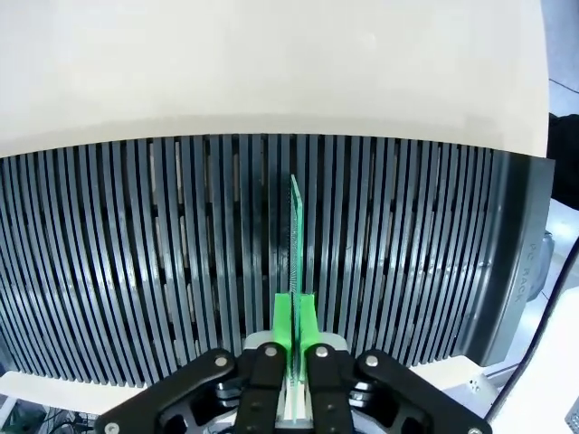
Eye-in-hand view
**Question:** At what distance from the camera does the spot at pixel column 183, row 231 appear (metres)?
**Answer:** 0.183

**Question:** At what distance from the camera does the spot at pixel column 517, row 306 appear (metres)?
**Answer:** 0.211

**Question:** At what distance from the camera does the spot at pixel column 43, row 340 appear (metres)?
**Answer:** 0.188

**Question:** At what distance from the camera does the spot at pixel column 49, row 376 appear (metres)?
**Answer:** 0.195

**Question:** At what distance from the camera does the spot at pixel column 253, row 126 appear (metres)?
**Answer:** 0.190

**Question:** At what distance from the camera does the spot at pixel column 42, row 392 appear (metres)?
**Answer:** 0.221

